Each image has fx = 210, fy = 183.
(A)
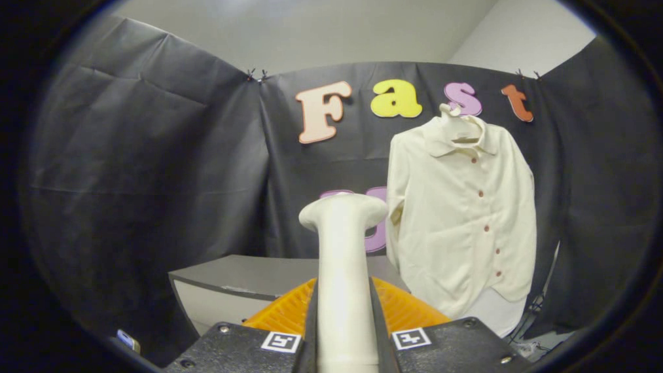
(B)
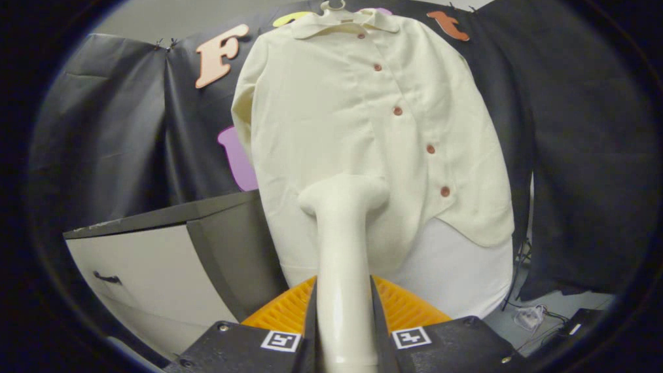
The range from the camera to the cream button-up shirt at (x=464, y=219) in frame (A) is 0.43 m.
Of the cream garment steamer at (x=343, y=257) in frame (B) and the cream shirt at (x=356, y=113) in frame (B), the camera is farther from the cream shirt.
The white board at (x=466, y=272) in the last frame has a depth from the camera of 0.29 m.
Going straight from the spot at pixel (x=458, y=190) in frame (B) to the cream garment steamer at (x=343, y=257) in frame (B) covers 0.26 m.
